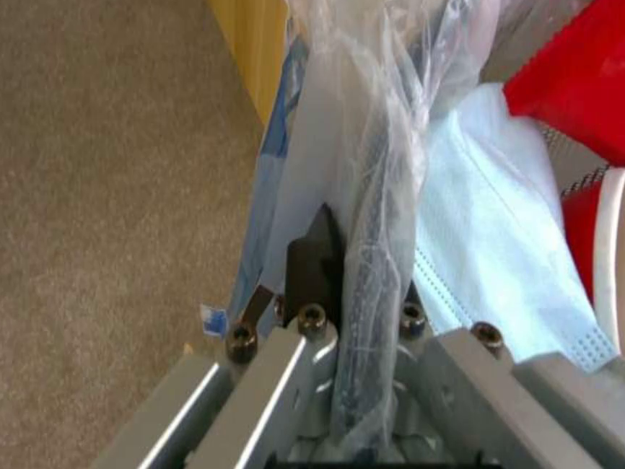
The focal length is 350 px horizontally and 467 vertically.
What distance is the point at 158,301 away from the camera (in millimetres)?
420

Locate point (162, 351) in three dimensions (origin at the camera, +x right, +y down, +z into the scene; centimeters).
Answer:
(-17.4, 10.1, 40.3)

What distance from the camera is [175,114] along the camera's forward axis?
51.5cm

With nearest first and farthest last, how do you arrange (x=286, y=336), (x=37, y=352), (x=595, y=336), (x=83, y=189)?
(x=286, y=336), (x=595, y=336), (x=37, y=352), (x=83, y=189)

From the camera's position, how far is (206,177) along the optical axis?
1.609 feet

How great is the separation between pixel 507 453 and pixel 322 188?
8.7 cm

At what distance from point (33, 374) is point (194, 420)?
0.409 m

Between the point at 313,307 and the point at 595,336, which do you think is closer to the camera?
the point at 313,307

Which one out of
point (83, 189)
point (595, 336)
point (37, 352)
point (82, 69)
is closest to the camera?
point (595, 336)

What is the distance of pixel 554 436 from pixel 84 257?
478 millimetres

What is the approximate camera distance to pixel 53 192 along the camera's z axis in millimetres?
439

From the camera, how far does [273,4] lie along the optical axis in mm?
405

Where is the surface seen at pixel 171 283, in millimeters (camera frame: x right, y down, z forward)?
(-174, 45, 430)

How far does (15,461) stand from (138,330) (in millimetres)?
141

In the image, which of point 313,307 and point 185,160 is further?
point 185,160

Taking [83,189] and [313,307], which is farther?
[83,189]

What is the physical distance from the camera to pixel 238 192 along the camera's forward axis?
1.617 ft

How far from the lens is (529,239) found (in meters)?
0.141

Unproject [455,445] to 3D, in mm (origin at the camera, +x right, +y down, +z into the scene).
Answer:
(34, 38, 84)

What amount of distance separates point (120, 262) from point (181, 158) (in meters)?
0.135

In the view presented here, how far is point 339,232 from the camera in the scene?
12.1 cm

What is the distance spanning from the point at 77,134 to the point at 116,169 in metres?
0.069

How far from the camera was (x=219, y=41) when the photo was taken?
58.2 centimetres
